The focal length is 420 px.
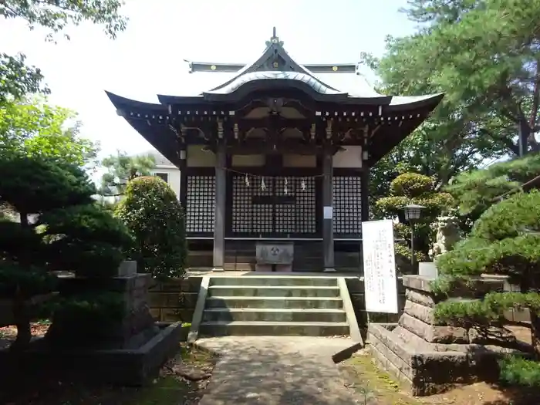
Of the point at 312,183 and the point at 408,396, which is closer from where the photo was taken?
the point at 408,396

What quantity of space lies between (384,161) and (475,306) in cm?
1882

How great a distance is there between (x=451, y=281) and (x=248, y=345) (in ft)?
11.5

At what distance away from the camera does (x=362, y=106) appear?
390 inches

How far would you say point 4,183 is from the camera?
394 cm

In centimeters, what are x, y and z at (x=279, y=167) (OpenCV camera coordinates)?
(28, -103, 1216)

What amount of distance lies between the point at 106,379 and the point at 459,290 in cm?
379

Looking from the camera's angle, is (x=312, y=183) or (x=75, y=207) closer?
(x=75, y=207)

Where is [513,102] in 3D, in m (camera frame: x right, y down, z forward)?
(6.55, -2.70, 11.28)

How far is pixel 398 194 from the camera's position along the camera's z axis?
12227 millimetres

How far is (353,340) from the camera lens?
663 cm

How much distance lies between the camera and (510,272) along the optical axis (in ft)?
12.5

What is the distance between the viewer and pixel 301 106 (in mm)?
10031

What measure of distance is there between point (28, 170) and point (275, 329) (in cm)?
458

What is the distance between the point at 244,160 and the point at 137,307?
7.50m

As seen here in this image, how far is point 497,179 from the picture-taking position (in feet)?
21.3

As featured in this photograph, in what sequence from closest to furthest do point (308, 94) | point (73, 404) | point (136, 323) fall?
point (73, 404) < point (136, 323) < point (308, 94)

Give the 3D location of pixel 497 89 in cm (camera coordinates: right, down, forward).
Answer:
(551, -273, 1017)

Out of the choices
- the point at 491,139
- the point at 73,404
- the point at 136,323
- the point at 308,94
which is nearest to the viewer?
the point at 73,404

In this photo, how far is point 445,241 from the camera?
555 centimetres

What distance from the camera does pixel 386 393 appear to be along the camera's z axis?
14.9ft

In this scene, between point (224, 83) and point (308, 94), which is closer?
point (308, 94)

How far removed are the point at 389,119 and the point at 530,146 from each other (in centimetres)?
568
